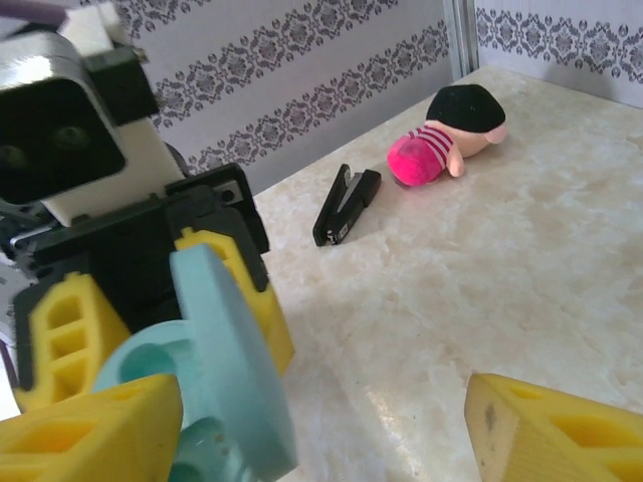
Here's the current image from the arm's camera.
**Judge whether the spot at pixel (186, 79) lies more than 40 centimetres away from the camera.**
Yes

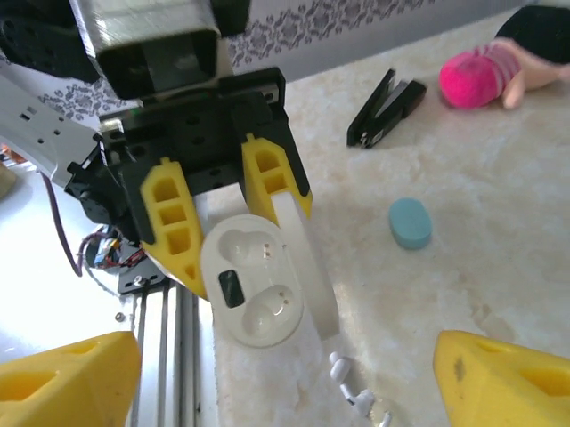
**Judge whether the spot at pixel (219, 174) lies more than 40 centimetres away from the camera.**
No

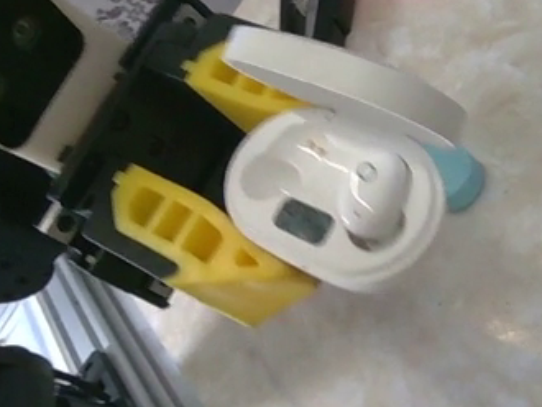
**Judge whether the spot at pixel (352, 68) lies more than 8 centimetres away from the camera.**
Yes

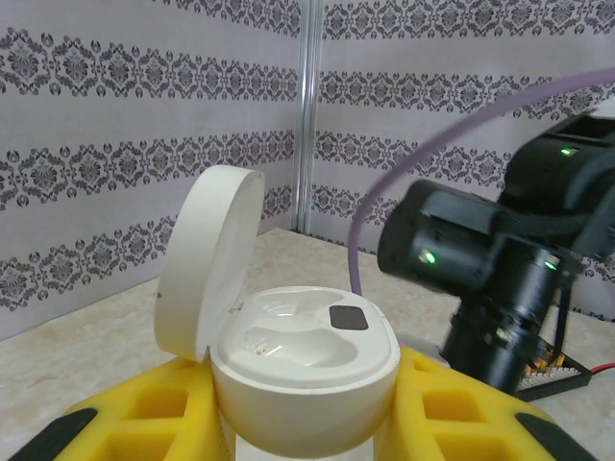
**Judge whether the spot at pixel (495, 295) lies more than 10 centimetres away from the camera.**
Yes

